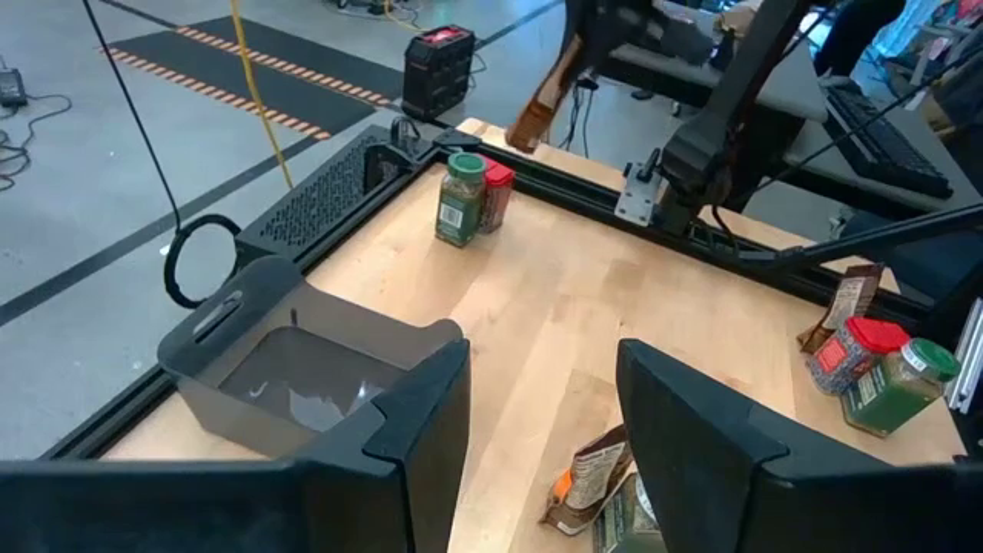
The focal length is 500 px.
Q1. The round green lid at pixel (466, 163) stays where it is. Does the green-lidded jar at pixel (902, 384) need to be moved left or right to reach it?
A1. left

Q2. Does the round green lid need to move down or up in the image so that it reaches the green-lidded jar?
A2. down

